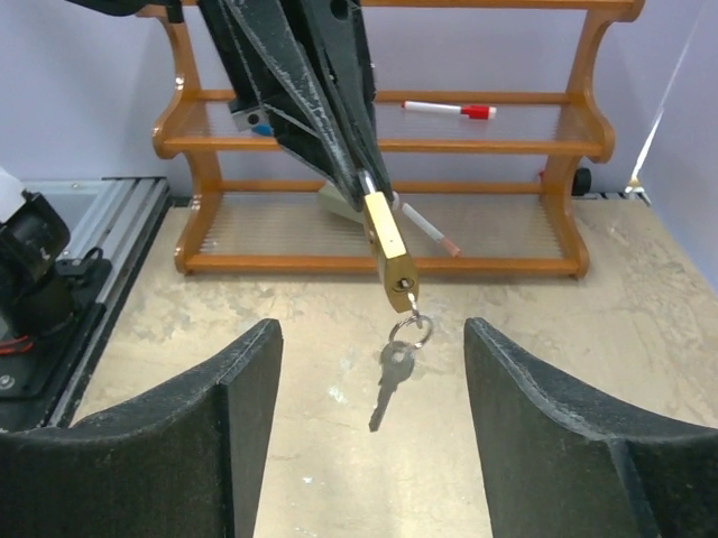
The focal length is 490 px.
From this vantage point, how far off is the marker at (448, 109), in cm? 57.7
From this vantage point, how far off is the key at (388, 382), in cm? 48.5
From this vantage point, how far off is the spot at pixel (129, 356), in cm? 51.7
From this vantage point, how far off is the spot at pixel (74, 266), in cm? 59.6
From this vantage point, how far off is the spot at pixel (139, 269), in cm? 62.5
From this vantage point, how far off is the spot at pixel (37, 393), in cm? 47.1
